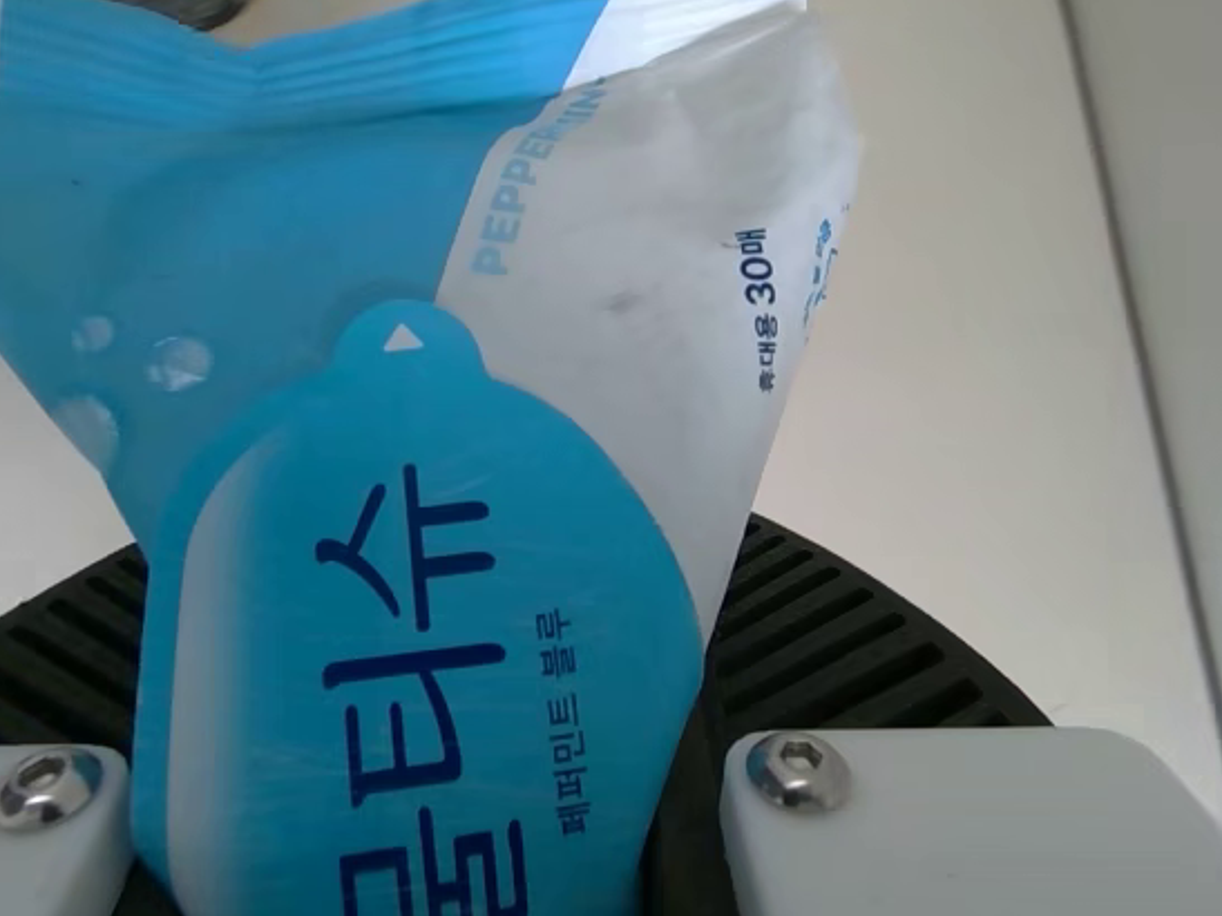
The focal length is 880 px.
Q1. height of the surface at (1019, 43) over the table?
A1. 0 millimetres

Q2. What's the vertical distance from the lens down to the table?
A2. 210 millimetres

